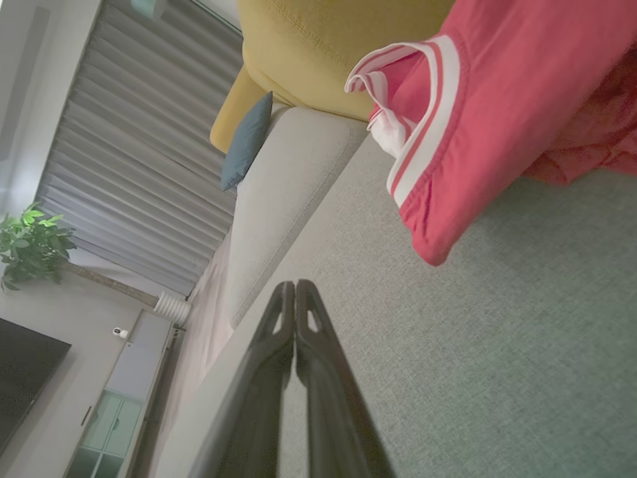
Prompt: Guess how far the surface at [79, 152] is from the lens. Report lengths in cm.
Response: 336.4cm

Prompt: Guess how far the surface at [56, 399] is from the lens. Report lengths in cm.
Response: 218.0cm

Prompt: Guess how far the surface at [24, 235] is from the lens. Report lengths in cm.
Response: 276.8cm

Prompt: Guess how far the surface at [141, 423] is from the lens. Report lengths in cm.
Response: 212.2cm

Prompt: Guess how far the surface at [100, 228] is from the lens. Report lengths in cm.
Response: 370.0cm

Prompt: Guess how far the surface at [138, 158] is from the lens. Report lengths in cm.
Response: 351.1cm

